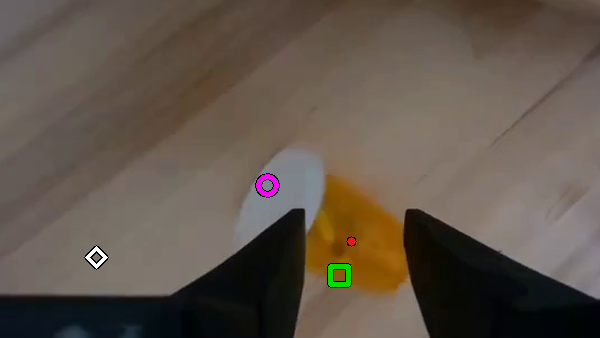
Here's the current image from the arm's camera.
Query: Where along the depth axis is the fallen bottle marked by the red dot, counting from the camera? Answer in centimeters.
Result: About 17.7 centimetres.
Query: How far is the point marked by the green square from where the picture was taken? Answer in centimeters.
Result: About 18.7 centimetres.
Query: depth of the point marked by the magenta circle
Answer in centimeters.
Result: About 16.1 centimetres.
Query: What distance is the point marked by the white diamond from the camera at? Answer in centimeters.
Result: About 14.7 centimetres.
